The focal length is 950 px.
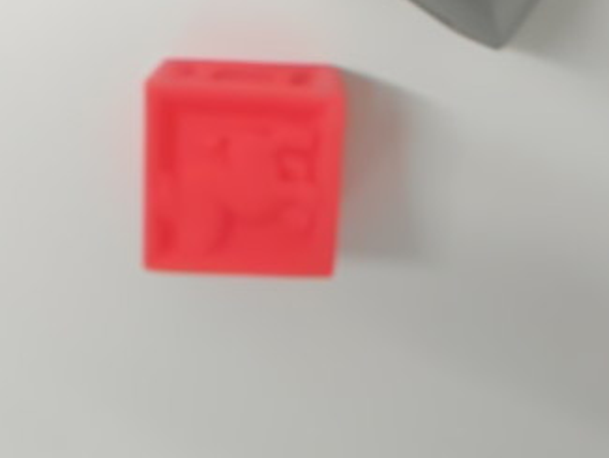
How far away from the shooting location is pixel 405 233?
0.319 m

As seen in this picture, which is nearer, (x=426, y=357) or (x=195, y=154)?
(x=195, y=154)

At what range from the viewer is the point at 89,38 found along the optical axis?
0.976 feet

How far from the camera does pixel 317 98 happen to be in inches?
9.98

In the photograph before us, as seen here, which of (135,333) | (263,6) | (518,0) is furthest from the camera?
(135,333)

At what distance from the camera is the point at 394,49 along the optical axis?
30.2 centimetres

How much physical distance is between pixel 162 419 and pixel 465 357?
10.9 centimetres

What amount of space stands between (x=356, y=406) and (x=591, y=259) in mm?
94

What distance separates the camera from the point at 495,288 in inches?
12.81

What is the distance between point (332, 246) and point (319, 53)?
0.235ft

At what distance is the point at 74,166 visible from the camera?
30.8 centimetres

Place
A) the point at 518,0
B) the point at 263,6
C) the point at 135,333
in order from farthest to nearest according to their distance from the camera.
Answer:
the point at 135,333 → the point at 263,6 → the point at 518,0

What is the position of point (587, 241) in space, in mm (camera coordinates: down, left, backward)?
(4, -94, -322)

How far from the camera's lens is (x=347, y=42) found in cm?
30.1

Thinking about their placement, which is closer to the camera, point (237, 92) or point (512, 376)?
point (237, 92)

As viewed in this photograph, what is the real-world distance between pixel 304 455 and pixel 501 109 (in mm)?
138

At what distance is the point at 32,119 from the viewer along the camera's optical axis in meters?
0.304

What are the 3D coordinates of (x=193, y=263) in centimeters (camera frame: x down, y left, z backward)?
(1.0, 3.1, -26.3)

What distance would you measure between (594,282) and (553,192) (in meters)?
0.035

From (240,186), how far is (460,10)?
74mm

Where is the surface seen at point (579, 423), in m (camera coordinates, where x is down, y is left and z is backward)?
(0.068, -0.097, -0.341)

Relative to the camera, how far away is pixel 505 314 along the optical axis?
0.328 m

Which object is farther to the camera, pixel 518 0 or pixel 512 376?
pixel 512 376
